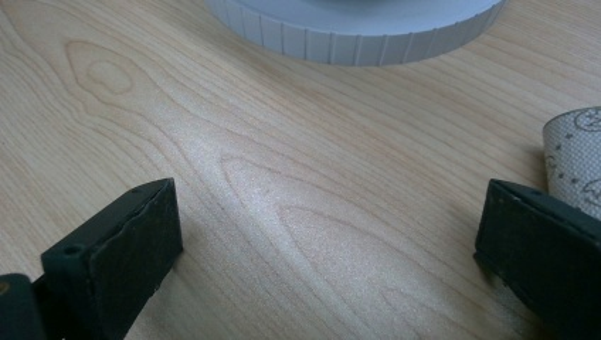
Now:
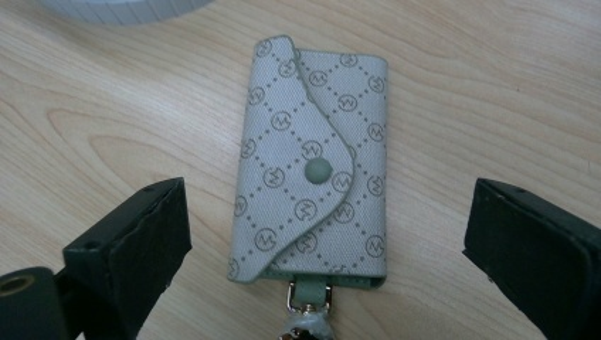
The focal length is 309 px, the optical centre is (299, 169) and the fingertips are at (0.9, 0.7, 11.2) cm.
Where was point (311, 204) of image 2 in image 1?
out of view
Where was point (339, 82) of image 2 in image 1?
out of view
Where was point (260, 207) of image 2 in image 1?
out of view
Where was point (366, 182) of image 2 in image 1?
out of view
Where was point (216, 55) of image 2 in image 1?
[459, 120]
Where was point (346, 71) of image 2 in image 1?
out of view
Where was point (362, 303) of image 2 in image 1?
out of view
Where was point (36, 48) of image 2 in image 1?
[217, 76]
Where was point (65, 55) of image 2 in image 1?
[254, 90]
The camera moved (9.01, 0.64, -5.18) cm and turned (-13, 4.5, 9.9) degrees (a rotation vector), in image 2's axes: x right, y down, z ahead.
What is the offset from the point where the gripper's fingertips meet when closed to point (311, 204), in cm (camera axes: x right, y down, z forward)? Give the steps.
Same point in image 1: out of view, so can't triangulate
Depth by eye ≈ 12.0 cm
Right of the camera = (x - centre x) * depth / focal length = (311 - 299) * 12.0 / 309 = 0.5 cm
Down from the camera = (y - centre y) * depth / focal length = (204 - 169) * 12.0 / 309 = 1.4 cm
From the fingertips = (right, down, depth) - fingertips = (0.5, 1.4, 12.0) - (0.9, 0.7, 11.2) = (-0.4, 0.7, 0.8) cm
If I closed now, would that point be between the fingertips? maybe
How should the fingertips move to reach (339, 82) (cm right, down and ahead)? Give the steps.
Same point in image 1: out of view, so can't triangulate
Depth by eye ≈ 13.5 cm
Right of the camera = (x - centre x) * depth / focal length = (339 - 299) * 13.5 / 309 = 1.7 cm
Down from the camera = (y - centre y) * depth / focal length = (82 - 169) * 13.5 / 309 = -3.8 cm
From the fingertips = (right, down, depth) - fingertips = (1.7, -3.8, 13.5) - (0.9, 0.7, 11.2) = (0.8, -4.5, 2.3) cm
If I closed now, would that point be between the fingertips? no
